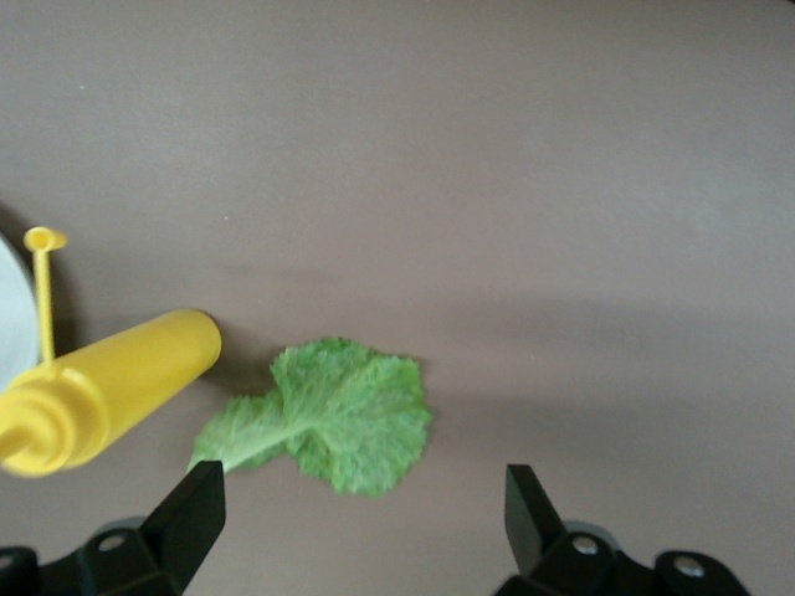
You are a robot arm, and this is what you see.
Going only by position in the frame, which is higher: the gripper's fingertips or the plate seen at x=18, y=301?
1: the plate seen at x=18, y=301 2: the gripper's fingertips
1
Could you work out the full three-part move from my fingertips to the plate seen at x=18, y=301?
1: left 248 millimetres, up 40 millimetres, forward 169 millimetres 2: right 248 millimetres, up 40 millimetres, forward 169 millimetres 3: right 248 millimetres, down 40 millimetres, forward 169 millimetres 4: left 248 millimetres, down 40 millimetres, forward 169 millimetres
1
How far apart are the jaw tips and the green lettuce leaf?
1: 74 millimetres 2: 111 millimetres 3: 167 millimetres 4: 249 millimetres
3
